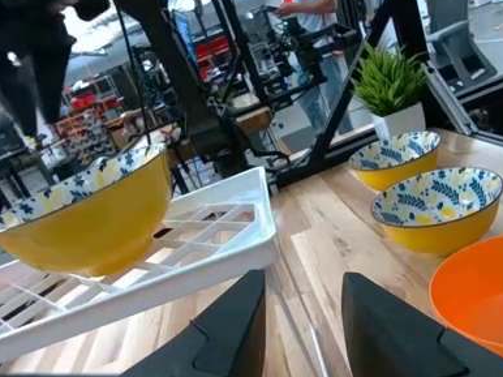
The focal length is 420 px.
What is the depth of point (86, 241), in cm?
24.0
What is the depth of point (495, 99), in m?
0.750
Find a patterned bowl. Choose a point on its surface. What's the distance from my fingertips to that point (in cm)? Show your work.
Where the fingertips would meet: pixel (312, 294), depth ≈ 11.0 cm
Patterned bowl: pixel (77, 230), depth ≈ 23.5 cm
Ahead = object depth − fingertip depth = 23.5 − 11.0 = 12.5 cm
Right of the fingertips ≈ -11.9 cm
Down from the fingertips ≈ -1.4 cm
Total distance = √(ahead² + right² + down²) = √(12.5² + (-11.9)² + (-1.4)²) = 17.3 cm
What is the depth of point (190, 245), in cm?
25.3
